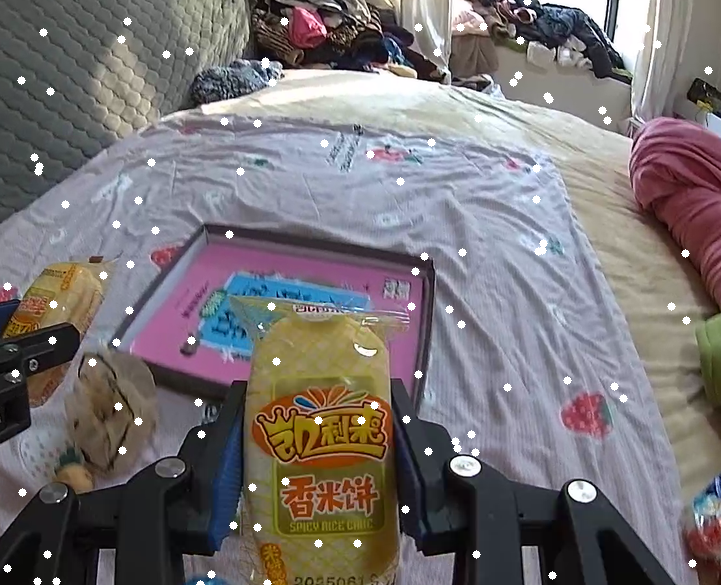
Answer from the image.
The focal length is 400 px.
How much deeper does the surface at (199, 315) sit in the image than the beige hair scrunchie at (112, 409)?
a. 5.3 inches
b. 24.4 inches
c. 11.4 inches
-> a
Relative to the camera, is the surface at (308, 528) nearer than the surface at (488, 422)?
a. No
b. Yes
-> b
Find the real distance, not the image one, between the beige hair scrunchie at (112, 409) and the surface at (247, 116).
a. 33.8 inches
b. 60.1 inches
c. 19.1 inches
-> a
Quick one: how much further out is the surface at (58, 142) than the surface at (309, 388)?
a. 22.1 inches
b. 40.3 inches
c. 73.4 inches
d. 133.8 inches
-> a
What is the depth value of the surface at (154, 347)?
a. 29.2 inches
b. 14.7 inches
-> b
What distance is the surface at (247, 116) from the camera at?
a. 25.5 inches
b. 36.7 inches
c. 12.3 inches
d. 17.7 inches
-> b
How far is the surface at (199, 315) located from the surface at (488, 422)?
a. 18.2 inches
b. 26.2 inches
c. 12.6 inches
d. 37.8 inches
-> c
